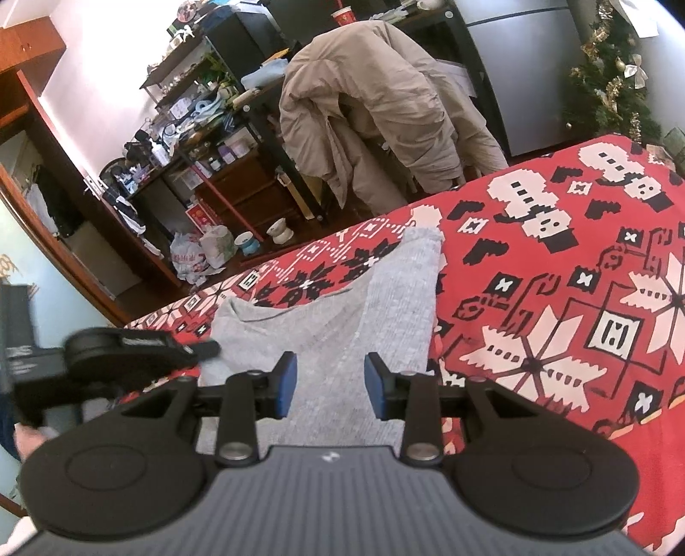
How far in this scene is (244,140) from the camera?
1480 mm

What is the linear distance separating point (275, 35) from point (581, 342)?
1.683 m

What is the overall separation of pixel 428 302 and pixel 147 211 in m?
2.355

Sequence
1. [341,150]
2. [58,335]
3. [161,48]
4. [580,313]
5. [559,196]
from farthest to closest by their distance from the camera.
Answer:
1. [161,48]
2. [58,335]
3. [341,150]
4. [559,196]
5. [580,313]

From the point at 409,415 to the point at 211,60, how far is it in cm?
187.8

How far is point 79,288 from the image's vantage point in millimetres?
1432

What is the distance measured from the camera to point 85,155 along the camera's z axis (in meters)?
1.897

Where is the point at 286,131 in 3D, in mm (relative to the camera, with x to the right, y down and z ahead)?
(-124, -438, 847)

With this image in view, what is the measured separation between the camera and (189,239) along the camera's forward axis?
6.660 ft

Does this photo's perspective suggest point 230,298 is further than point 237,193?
No

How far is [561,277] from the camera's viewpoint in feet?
0.626

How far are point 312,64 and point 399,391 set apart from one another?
0.829 m

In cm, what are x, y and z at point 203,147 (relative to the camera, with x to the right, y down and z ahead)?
(-68.0, -72.6, 151.5)

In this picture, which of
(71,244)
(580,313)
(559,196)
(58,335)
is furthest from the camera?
(71,244)

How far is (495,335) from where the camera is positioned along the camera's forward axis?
0.195 m

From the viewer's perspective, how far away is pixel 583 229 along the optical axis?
0.203 meters

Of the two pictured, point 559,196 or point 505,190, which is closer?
point 559,196

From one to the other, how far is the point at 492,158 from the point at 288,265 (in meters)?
0.667

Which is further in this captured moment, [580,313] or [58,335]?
[58,335]

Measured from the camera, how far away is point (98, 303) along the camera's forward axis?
4.971ft

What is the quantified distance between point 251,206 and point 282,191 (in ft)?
0.683

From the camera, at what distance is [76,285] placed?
1.419 m

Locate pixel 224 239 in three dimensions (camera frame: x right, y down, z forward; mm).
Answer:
(-629, -255, 1828)
